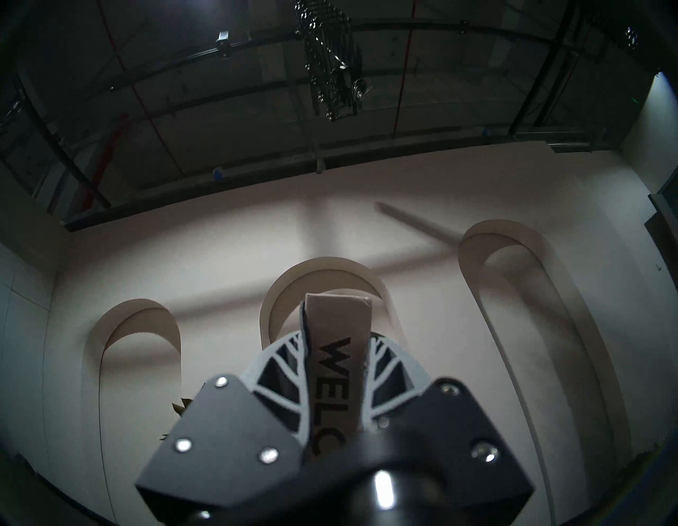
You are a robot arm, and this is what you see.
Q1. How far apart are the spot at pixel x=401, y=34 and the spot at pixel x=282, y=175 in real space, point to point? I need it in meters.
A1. 2.560 m

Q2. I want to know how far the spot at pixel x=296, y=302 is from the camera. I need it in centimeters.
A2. 175.6 cm

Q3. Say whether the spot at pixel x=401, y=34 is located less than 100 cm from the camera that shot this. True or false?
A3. False

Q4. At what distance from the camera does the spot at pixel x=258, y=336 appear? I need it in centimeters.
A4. 145.6 cm

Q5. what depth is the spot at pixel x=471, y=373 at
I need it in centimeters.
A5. 131.0 cm

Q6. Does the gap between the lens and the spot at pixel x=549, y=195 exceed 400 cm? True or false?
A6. False

